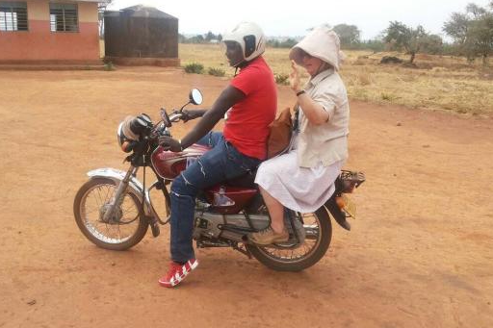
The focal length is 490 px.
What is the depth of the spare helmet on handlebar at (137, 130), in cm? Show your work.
Opposite edges: (118, 143), (149, 117)
Physical span ≈ 29.2 cm
Span in pixels = √((149 - 118)² + (143 - 117)²) = 40 px
Depth = focal length · physical span / span in pixels = 490 · 29.2 / 40 = 357.7 cm
